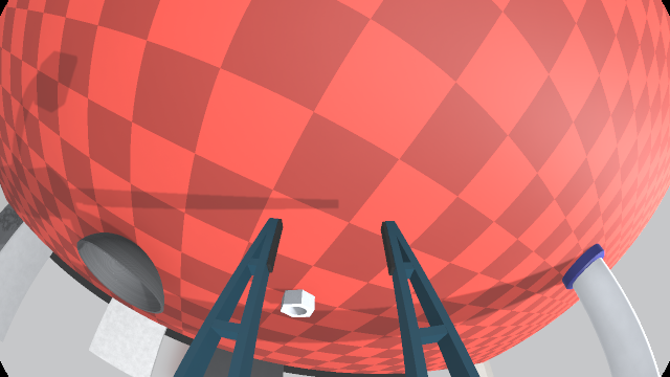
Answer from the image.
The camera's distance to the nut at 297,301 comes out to 17 cm.
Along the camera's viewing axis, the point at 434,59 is 9 cm out.
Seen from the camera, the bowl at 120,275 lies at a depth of 16 cm.
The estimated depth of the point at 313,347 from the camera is 27 cm.
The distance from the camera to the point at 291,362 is 33 cm.
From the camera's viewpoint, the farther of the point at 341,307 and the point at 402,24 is the point at 341,307.
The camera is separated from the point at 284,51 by 8 cm.
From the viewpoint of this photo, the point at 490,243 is 15 cm away.
